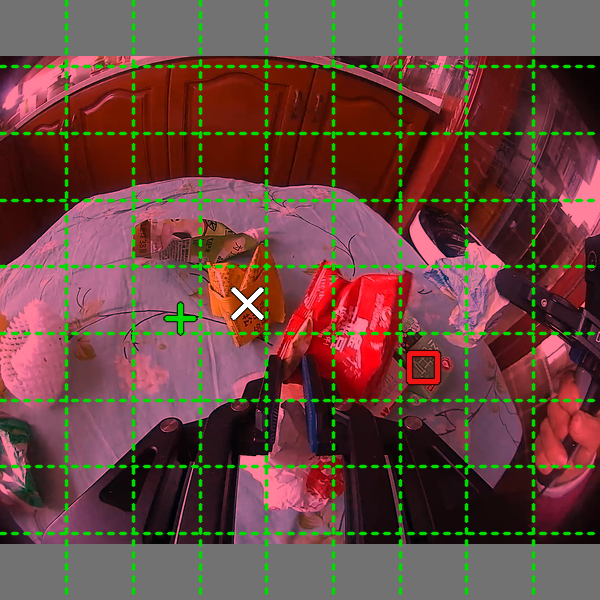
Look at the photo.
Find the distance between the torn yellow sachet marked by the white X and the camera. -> Approximately 15.5 cm
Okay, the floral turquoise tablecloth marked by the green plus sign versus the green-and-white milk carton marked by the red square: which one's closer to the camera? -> The green-and-white milk carton
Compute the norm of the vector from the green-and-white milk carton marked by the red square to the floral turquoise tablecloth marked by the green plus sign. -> Approximately 20.2 cm
